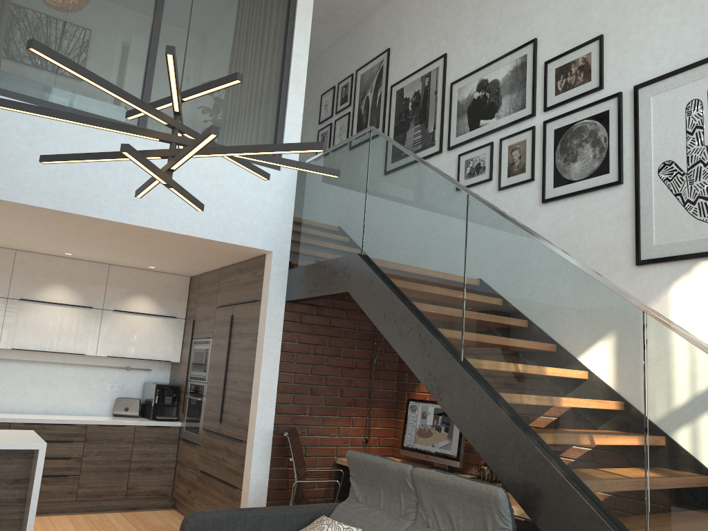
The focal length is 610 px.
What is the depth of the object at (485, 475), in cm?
436.5
